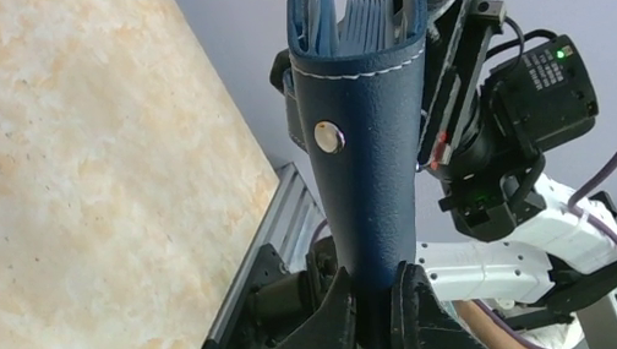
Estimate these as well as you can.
* **pixel (602, 39) depth from viewpoint:** 0.656 metres
* **camera-nearest of pixel (326, 47) and pixel (260, 185):** pixel (326, 47)
* **deeper of pixel (429, 99) and pixel (69, 167):** pixel (69, 167)
* **pixel (508, 137) range from camera:** 0.337 metres
* **pixel (87, 320) camera range:** 0.375 metres
